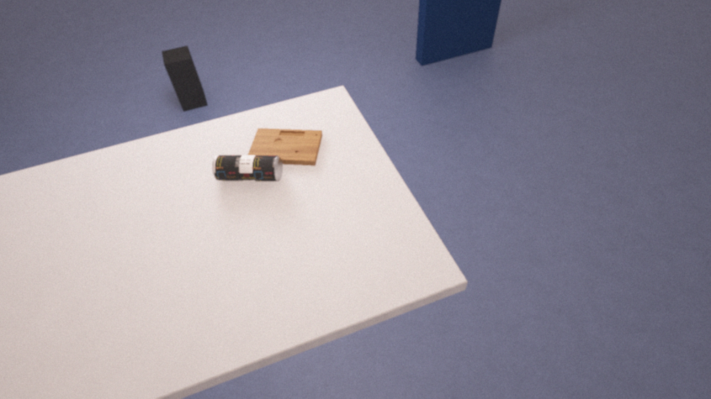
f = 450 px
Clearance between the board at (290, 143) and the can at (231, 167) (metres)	0.014
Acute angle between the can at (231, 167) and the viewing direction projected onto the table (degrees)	84
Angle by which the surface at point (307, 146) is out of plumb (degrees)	90
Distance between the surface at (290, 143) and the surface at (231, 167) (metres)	0.149
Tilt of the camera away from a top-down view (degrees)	41
